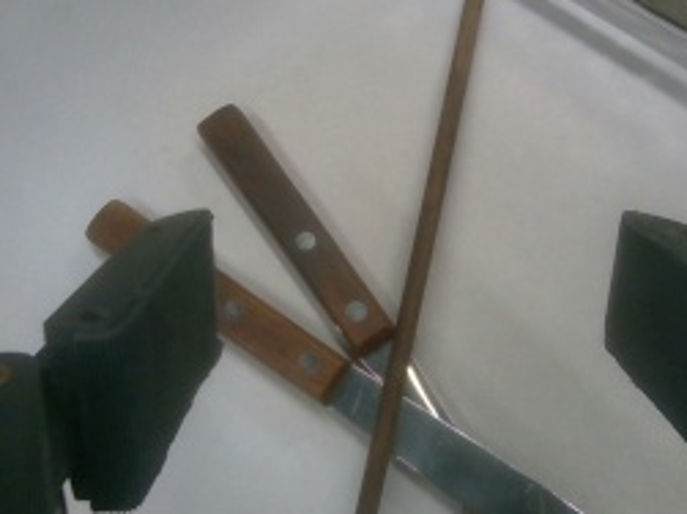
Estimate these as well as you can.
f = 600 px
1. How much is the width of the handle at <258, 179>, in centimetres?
1.3
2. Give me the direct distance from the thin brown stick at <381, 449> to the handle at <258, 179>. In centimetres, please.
8.9
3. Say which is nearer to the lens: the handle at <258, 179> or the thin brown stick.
thin brown stick
